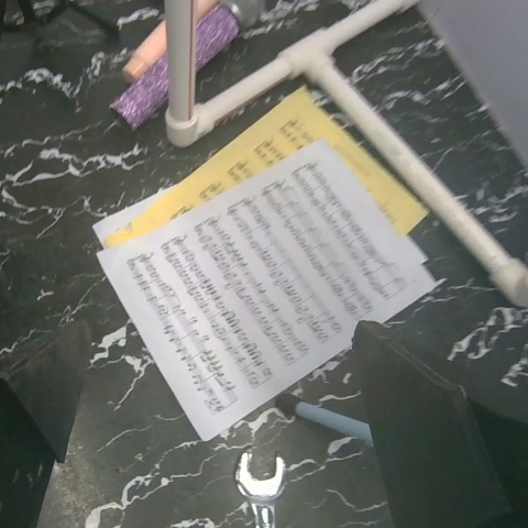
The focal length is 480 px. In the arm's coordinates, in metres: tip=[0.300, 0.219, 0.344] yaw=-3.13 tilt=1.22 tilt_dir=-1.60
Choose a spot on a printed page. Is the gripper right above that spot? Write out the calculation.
Printed page: at (251, 283)
Going straight down, the gripper lands at: (191, 402)
Offset right in the picture ≈ 0.061 m
Offset up in the picture ≈ 0.120 m
Picture right, in the arm's axes = (cos(yaw), sin(yaw)) = (cos(-3.13), sin(-3.13)) = (-1.000, -0.012)
Picture up, in the arm's axes = (-sin(yaw), cos(yaw)) = (0.012, -1.000)
Move = offset right * picture right + offset up * picture up = 0.061 * (-1.000, -0.012) + 0.120 * (0.012, -1.000) = (-0.060, -0.121) m
New position = tip + move = (0.300, 0.219) + (-0.060, -0.121) = (0.240, 0.098) m
Length of the move = sqrt((-0.060)^2 + (-0.121)^2) = 0.135 m
Lined up (within 0.02 m)? 0.135 >= 0.02, so no
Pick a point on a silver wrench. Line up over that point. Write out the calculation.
Silver wrench: at (260, 492)
Going straight down, the gripper lands at: (191, 402)
Offset right in the picture ≈ 0.063 m
Offset up in the picture ≈ -0.079 m
Picture right, in the arm's axes = (cos(yaw), sin(yaw)) = (cos(-3.13), sin(-3.13)) = (-1.000, -0.012)
Picture up, in the arm's axes = (-sin(yaw), cos(yaw)) = (0.012, -1.000)
Move = offset right * picture right + offset up * picture up = 0.063 * (-1.000, -0.012) + (-0.079) * (0.012, -1.000) = (-0.064, 0.078) m
New position = tip + move = (0.300, 0.219) + (-0.064, 0.078) = (0.236, 0.297) m
Length of the move = sqrt((-0.064)^2 + 0.078^2) = 0.101 m
Lined up to begin with (within 0.02 m)? 0.101 >= 0.02, so no
